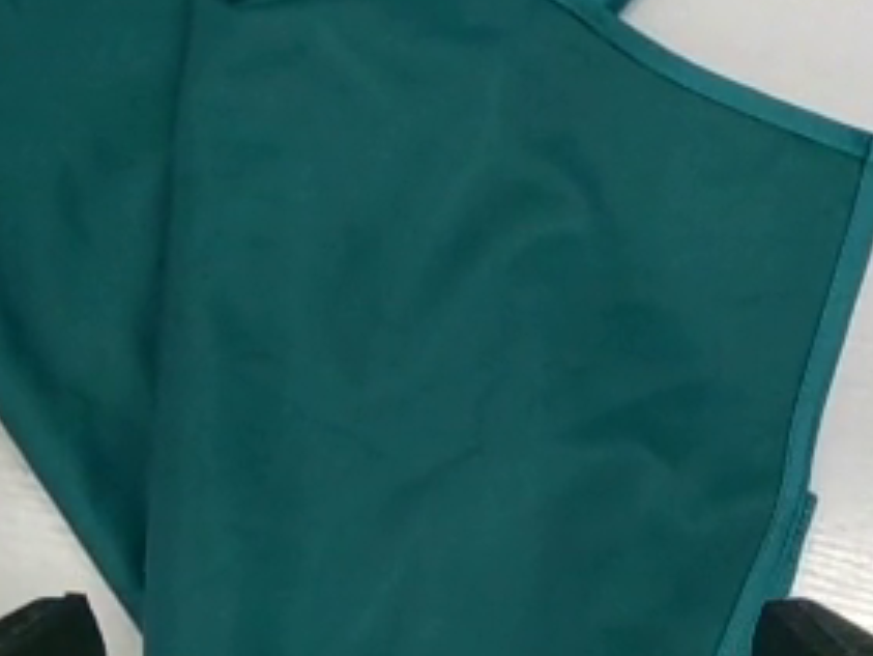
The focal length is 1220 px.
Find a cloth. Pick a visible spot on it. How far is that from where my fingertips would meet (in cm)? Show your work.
Where the fingertips would meet: pixel (423, 622), depth ~ 14.9 cm
Cloth: pixel (396, 309), depth ~ 35.2 cm
Ahead = object depth - fingertip depth = 35.2 - 14.9 = 20.3 cm
Right of the fingertips ~ -1.6 cm
Down from the fingertips ~ -6.8 cm
Distance = sqrt(ahead**2 + right**2 + down**2) = sqrt(20.3**2 + (-1.6)**2 + (-6.8)**2) = 21.5 cm
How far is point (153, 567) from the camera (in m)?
0.332
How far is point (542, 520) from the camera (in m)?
0.350
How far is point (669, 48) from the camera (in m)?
0.373
